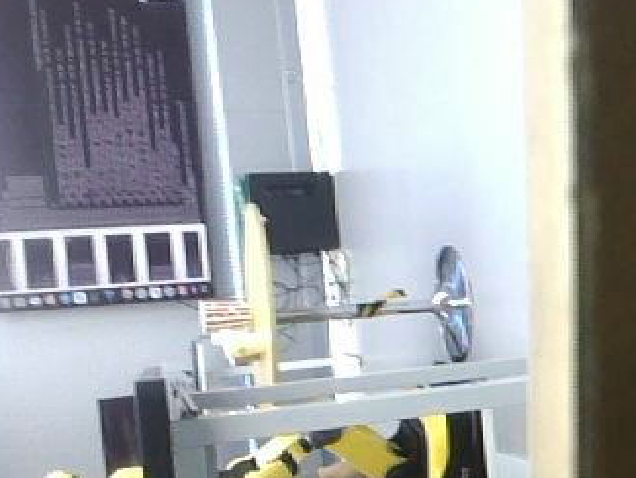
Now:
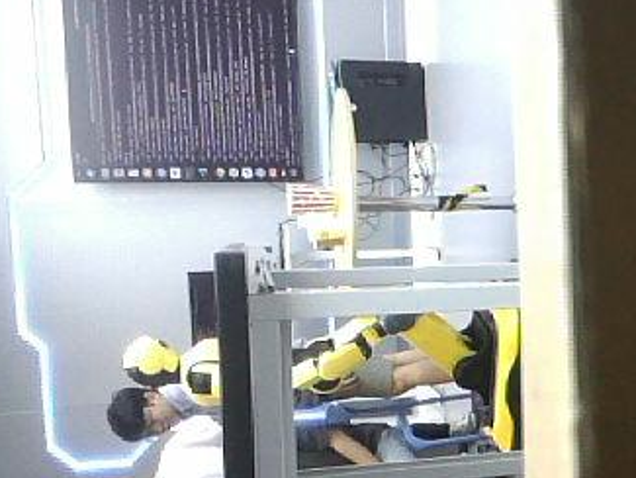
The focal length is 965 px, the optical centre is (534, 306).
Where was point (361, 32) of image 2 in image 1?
[265, 145]
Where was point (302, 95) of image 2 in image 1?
[210, 210]
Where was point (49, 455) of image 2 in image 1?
out of view
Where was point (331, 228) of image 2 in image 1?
[248, 343]
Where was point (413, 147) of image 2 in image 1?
[327, 256]
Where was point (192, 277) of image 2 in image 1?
[103, 404]
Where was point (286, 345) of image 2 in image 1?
[212, 471]
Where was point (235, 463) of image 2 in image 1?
out of view
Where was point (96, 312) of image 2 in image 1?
[0, 449]
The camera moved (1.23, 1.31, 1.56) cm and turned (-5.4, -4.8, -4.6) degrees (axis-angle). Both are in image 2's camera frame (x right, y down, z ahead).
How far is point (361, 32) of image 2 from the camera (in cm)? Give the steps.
In image 1: (265, 145)
Lens distortion: small
With the camera's turn undone = (265, 145) rotated by (5.4, 4.8, 4.6) degrees = (363, 36)
Parallax in y = 36 − 32 = 4 px, too small to triangulate
Depth by eye ≈ 446.0 cm
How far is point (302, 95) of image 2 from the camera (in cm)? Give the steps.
In image 1: (210, 210)
Lens distortion: small
With the camera's turn undone = (210, 210) rotated by (5.4, 4.8, 4.6) degrees = (306, 98)
Parallax in x = 306 − 302 = 4 px, too small to triangulate
Depth by eye ≈ 448.2 cm
